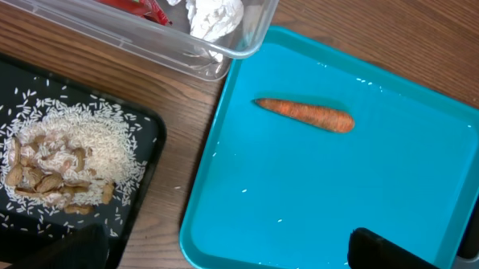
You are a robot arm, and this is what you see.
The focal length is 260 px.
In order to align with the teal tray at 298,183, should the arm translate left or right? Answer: Hmm, right.
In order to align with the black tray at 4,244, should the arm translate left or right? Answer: Hmm, left.
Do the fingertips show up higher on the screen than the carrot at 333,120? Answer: No.
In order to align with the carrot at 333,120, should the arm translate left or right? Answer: Hmm, right.
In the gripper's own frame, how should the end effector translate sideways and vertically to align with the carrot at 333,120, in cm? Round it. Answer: You'd move 12 cm right and 4 cm down.
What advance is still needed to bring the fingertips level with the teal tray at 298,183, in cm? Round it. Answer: Around 21 cm forward.
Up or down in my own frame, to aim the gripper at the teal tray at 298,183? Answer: It's down in the gripper's frame.
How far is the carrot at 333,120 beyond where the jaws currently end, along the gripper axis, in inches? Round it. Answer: Looks like 9 in.
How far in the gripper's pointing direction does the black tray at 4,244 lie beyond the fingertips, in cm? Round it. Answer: 13 cm in the pointing direction.
